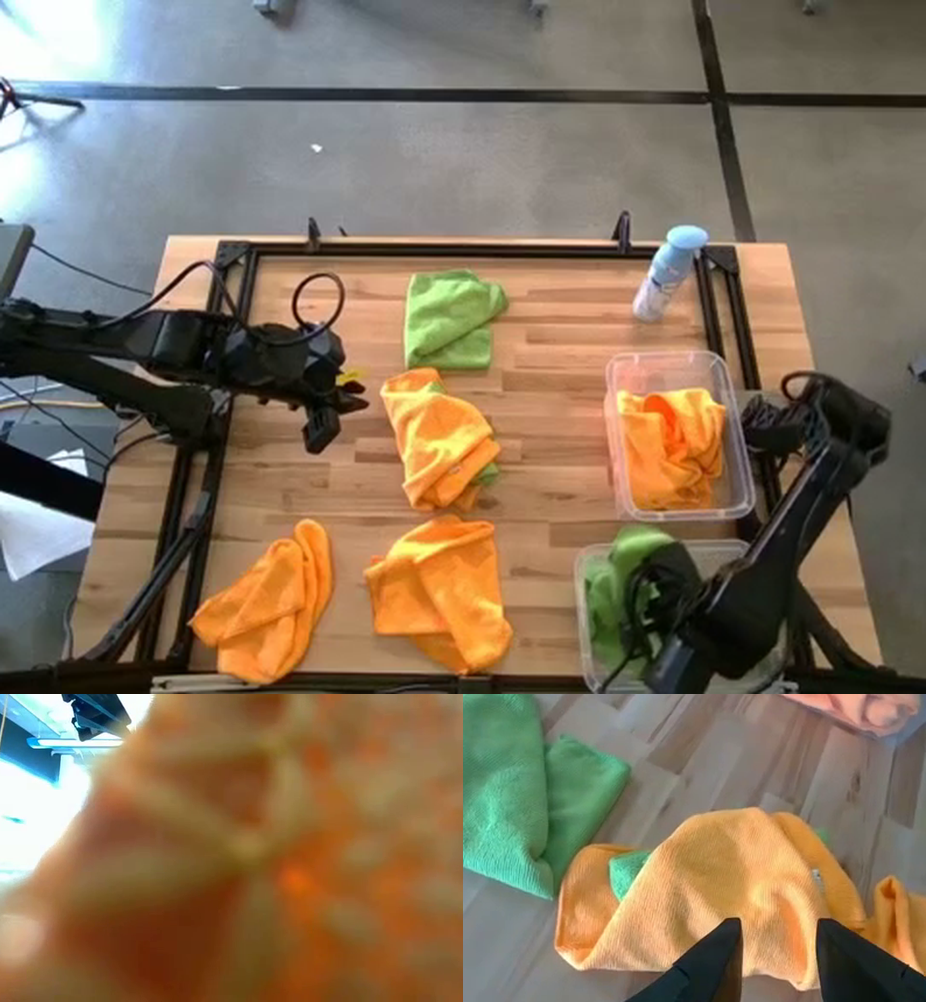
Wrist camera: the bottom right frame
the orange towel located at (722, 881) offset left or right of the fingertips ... Left 3.2 cm
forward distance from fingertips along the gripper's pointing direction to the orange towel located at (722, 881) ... 18.5 cm
